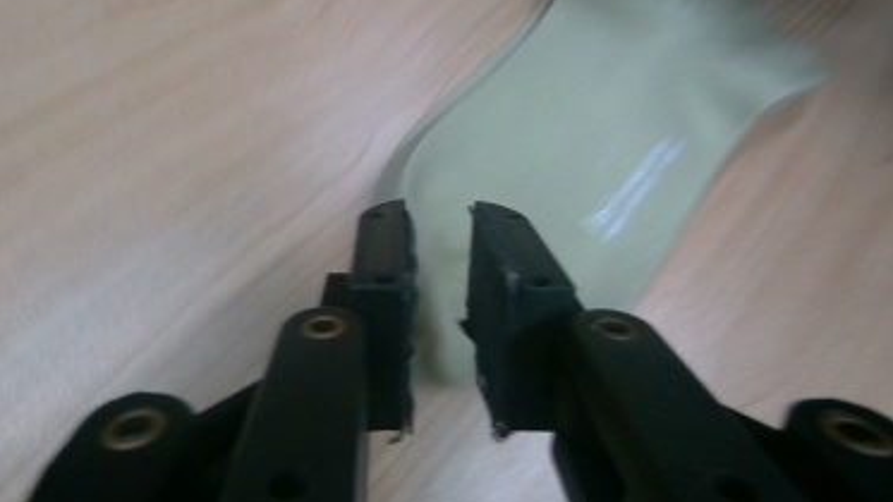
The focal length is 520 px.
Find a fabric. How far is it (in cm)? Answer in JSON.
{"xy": [590, 130], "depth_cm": 16.3}
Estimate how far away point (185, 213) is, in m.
0.144
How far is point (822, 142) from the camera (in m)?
0.178
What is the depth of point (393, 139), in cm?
16.0
